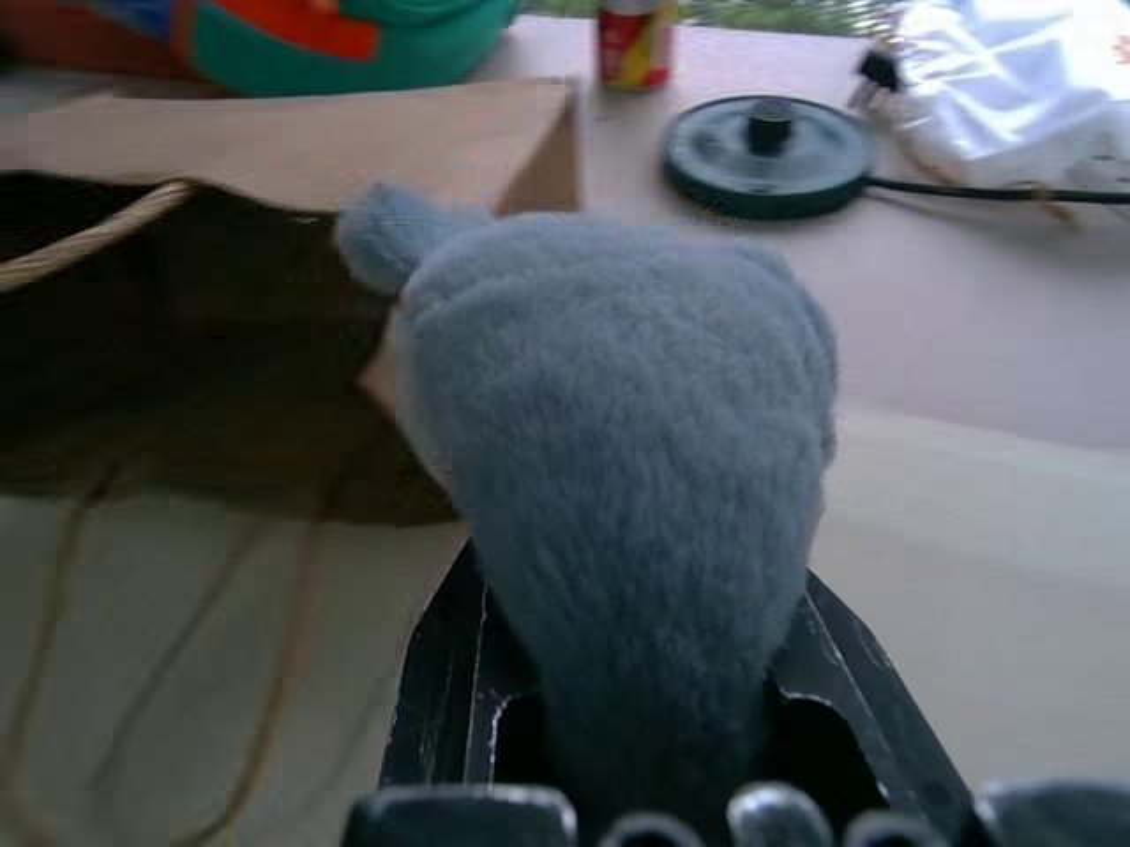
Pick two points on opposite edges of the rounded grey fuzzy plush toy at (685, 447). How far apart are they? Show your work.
True size ≈ 3.9 cm
Edge pixels: (475, 542), (835, 380)
Size in the image = √((835 − 475)² + (542 − 380)²) = 395 px
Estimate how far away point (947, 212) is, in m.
0.345
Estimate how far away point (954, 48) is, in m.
0.382
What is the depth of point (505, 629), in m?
0.063
